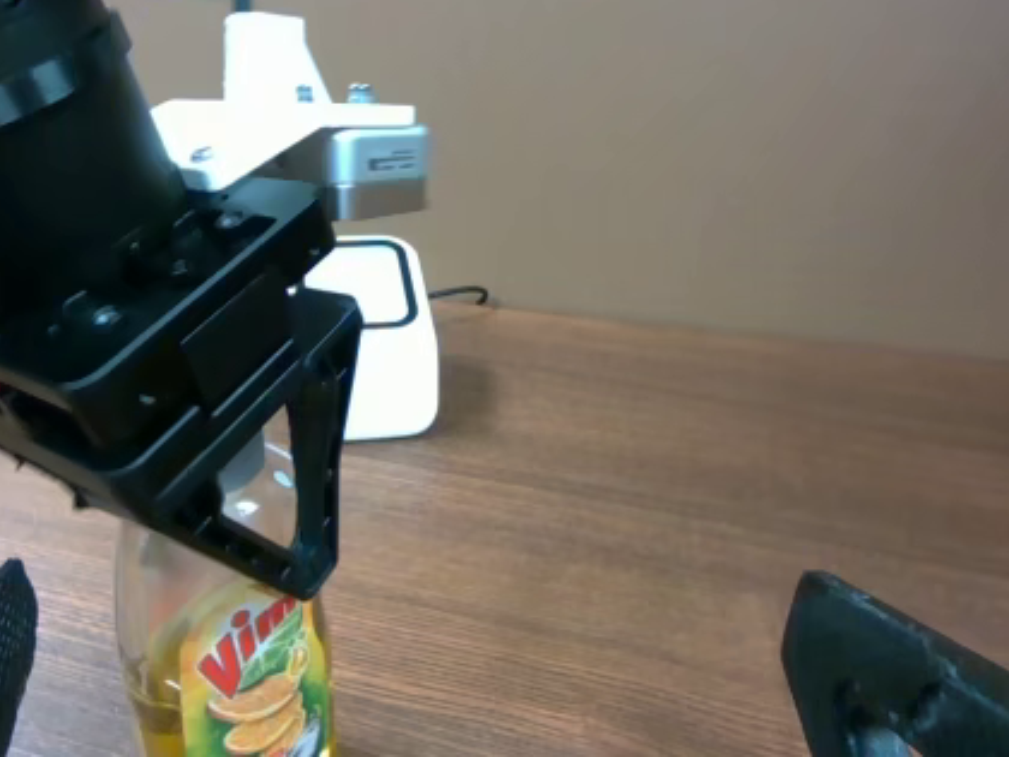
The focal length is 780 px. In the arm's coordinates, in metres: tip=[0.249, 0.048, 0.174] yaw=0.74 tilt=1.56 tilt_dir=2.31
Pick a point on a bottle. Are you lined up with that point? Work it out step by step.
Bottle: pixel (222, 640)
Going straight down, the gripper lands: below the image
Gap right in the image ≈ -0.049 m
Gap up in the image ≈ 0.078 m
Image right, in the arm's axes = (cos(yaw), sin(yaw)) = (cos(0.74), sin(0.74)) = (0.738, 0.674)
Image up, in the arm's axes = (-sin(yaw), cos(yaw)) = (-0.674, 0.738)
Move = gap right * image right + gap up * image up = -0.049 * (0.738, 0.674) + 0.078 * (-0.674, 0.738) = (-0.089, 0.025) m
Target = tip + move = (0.249, 0.048) + (-0.089, 0.025) = (0.160, 0.073) m
Distance to move = sqrt((-0.089)^2 + 0.025^2) = 0.092 m
Lined up (within 0.02 m)? 0.092 >= 0.02, so no
